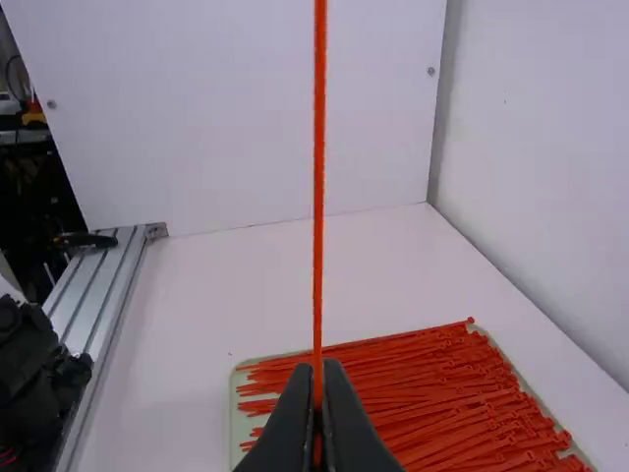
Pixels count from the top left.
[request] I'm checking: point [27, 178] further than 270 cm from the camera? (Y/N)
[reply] N
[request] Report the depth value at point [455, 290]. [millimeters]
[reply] About 661 mm from the camera.
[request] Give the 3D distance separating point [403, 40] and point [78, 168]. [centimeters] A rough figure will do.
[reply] Close to 68 cm.
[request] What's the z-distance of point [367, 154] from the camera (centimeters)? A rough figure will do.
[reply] Roughly 86 cm.
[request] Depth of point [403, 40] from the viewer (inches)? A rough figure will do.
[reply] The depth is 30 in.
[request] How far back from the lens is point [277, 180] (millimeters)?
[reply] About 839 mm from the camera.
